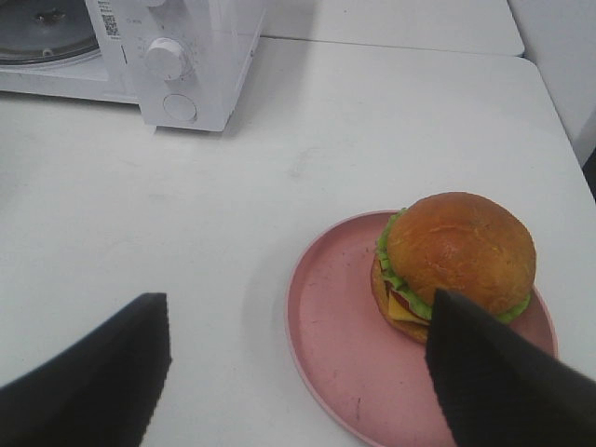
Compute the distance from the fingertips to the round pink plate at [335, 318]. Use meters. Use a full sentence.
The distance from the fingertips to the round pink plate is 0.277 meters.
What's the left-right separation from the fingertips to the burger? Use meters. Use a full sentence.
The left/right displacement of the burger relative to the tool tip is 0.111 meters right.
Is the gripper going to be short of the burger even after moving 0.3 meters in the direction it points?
Nope.
